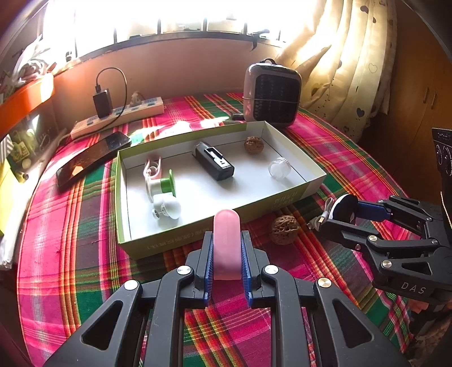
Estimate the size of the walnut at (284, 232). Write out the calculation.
Real size ~ 2.9 cm
Endpoints: (284, 214), (284, 245)
Apparent size = 245 - 214 = 31 px
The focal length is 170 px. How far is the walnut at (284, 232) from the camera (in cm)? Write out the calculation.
Distance from the camera = focal length * real size / apparent size = 170 * 2.9 / 31 = 15.9 cm
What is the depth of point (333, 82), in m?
0.540
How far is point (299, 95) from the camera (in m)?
0.289
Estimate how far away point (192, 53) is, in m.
0.401
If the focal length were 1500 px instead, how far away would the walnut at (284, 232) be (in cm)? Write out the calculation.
Distance from the camera = focal length * real size / apparent size = 1500 * 2.9 / 31 = 140.3 cm
